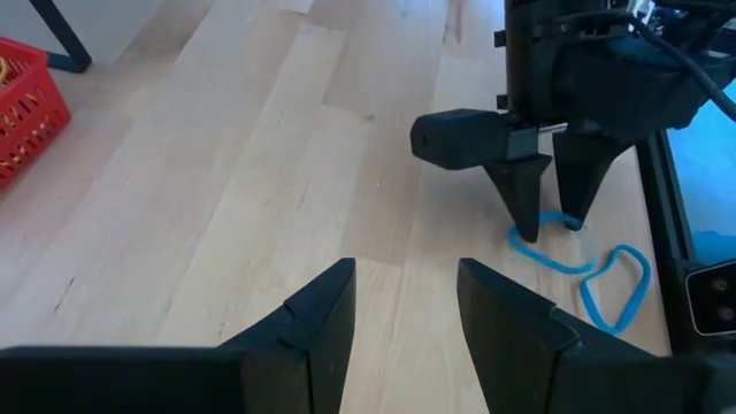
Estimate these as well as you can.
Which has the lower depth value, the spot at (504, 85) or the spot at (206, 290)? Answer in JSON.
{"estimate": "spot at (206, 290)"}
What's the distance to the spot at (562, 238) from the camera position in cm? A rough figure will do. Answer in JSON.
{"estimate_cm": 28}
How far off is the spot at (409, 282) from whoever took this picture in cm? A rough figure will do. Answer in JSON.
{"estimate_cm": 26}
quick q: the spot at (47, 254) under 60 centimetres from the cam? Answer in JSON.
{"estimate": true}
farther from camera: the spot at (472, 50) or the spot at (24, 67)? Answer in JSON.
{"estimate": "spot at (472, 50)"}
